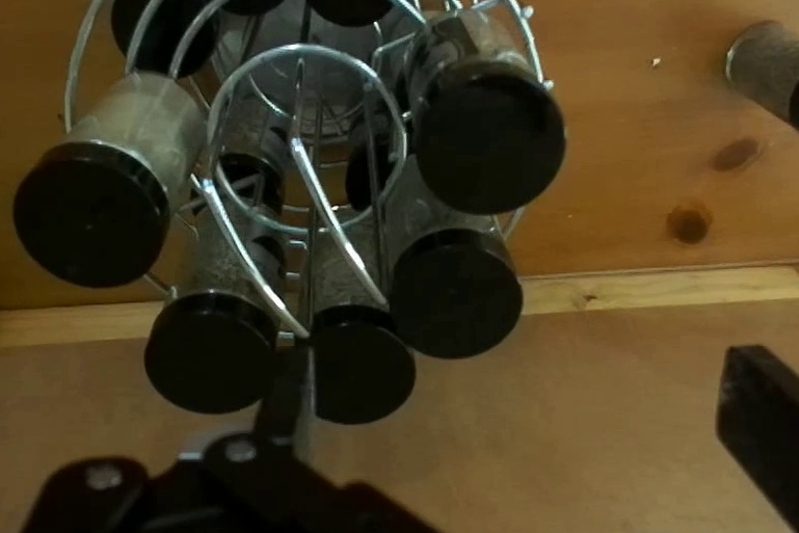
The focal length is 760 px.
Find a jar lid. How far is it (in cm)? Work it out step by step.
Position in the image: (88, 202)
Endpoints: (60, 278), (123, 151)
Apparent size = √((123 − 60)² + (278 − 151)²) = 142 px
Physical size ≈ 4.4 cm
Depth = focal length × physical size / apparent size = 760 × 4.4 / 142 = 23.5 cm
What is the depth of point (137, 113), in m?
0.252
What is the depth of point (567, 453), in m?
0.373
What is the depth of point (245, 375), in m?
0.254
